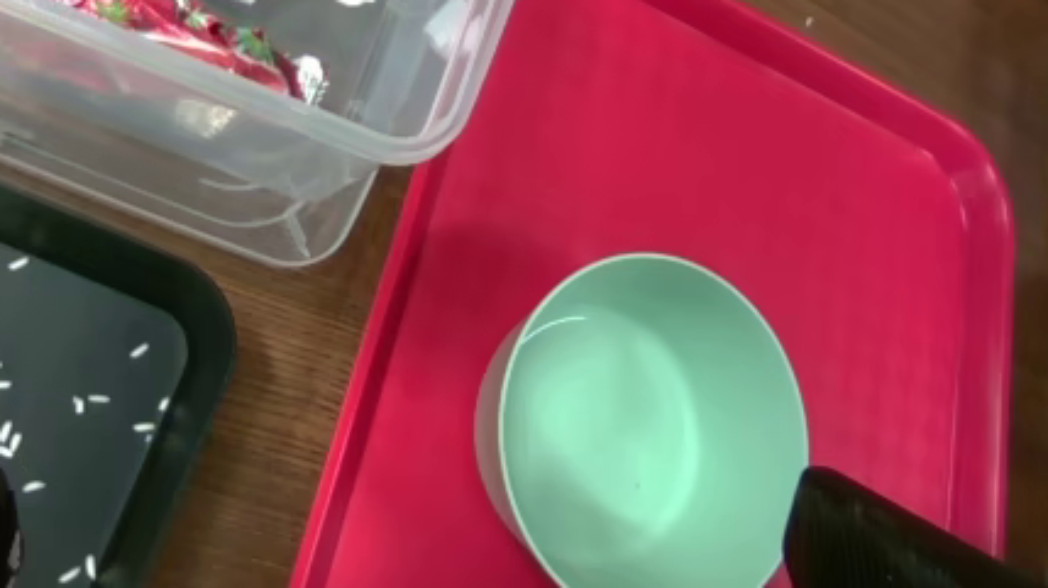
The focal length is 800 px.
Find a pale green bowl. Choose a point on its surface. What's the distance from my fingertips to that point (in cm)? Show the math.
Where the fingertips would meet: pixel (402, 509), depth ≈ 9.5 cm
Pale green bowl: pixel (643, 445), depth ≈ 30.4 cm
Ahead = object depth - fingertip depth = 30.4 - 9.5 = 20.9 cm
Right of the fingertips ≈ 9.0 cm
Down from the fingertips ≈ 4.9 cm
Total distance = sqrt(ahead^2 + right^2 + down^2) = sqrt(20.9^2 + 9.0^2 + 4.9^2) = 23.3 cm
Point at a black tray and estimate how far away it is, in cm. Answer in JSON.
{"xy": [140, 296], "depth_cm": 25.4}
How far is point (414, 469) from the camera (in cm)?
27.7
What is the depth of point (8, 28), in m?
0.192
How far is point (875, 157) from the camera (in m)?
0.387
